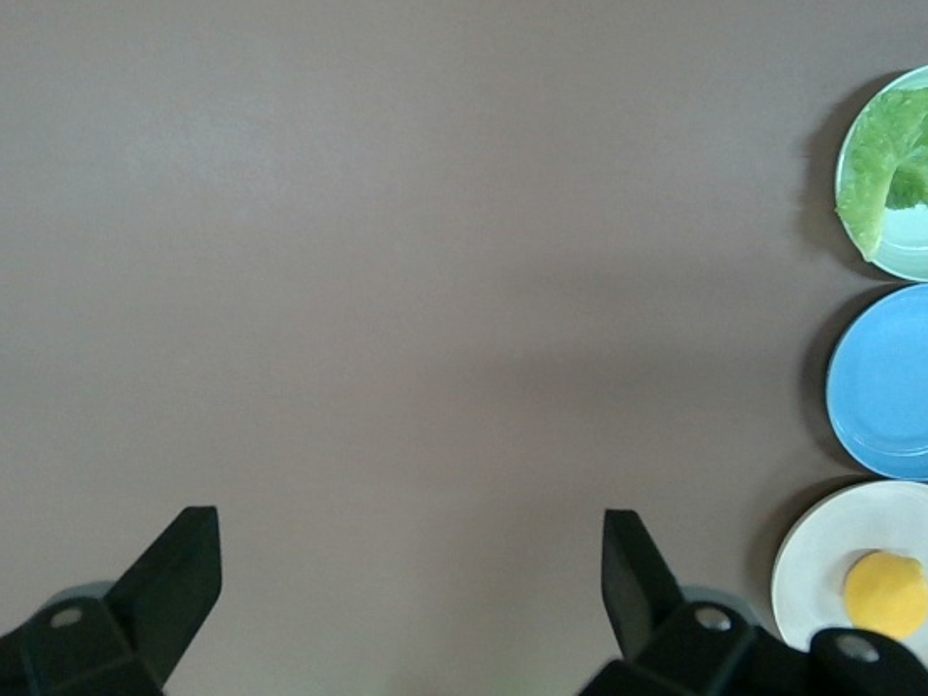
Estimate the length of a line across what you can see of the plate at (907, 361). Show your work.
Real size ≈ 19.1 cm
Edge pixels: (904, 289), (904, 478)
Apparent size = 478 − 289 = 189 px
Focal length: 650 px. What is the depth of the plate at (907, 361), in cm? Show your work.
Distance = focal length × real size / apparent size = 650 × 19.1 / 189 = 65.7 cm
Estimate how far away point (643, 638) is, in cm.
11.6
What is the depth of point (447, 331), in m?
0.63
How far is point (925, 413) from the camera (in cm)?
64.2
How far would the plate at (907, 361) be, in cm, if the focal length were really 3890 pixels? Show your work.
Distance = focal length × real size / apparent size = 3890 × 19.1 / 189 = 393.1 cm
